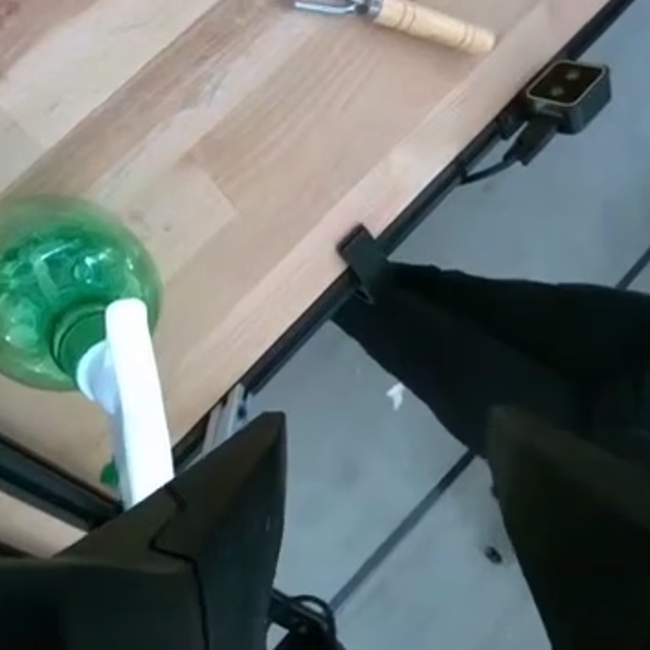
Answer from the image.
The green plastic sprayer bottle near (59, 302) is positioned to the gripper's left.
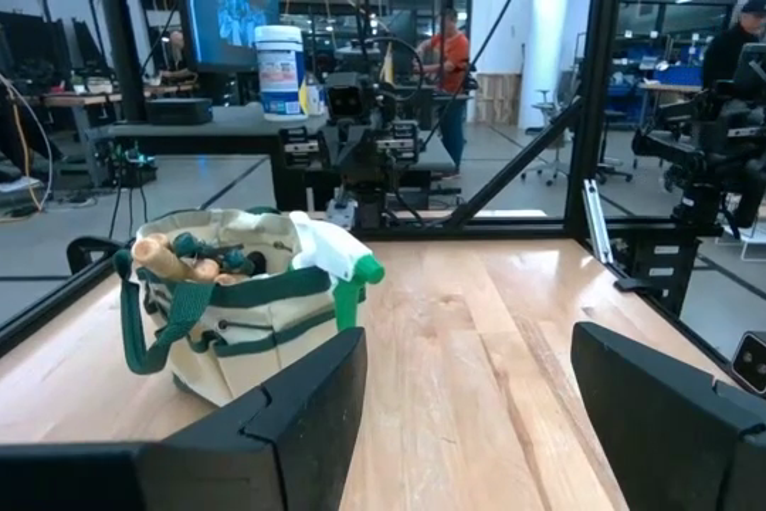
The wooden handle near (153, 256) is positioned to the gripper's left.
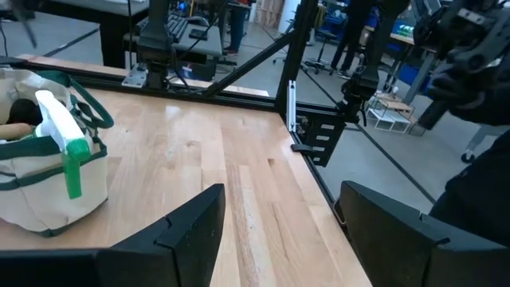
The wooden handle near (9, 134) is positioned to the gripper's left.
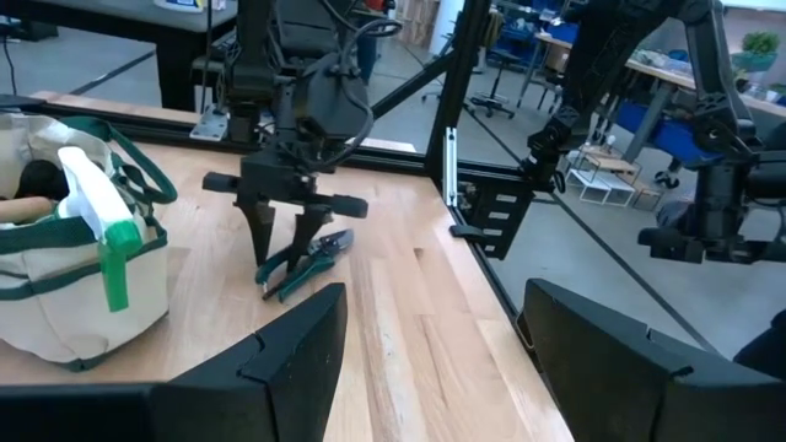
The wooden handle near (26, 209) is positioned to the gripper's left.
